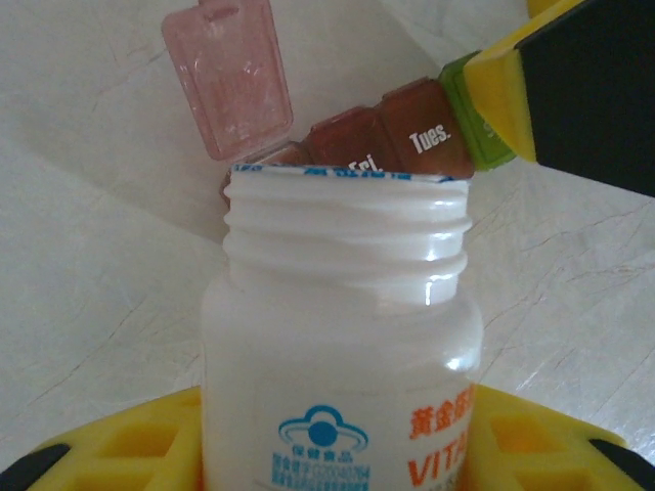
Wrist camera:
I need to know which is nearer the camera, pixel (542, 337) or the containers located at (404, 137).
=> The containers located at (404, 137).
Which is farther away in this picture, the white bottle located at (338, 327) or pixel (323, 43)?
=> Pixel (323, 43).
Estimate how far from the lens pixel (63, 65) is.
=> 120 mm.
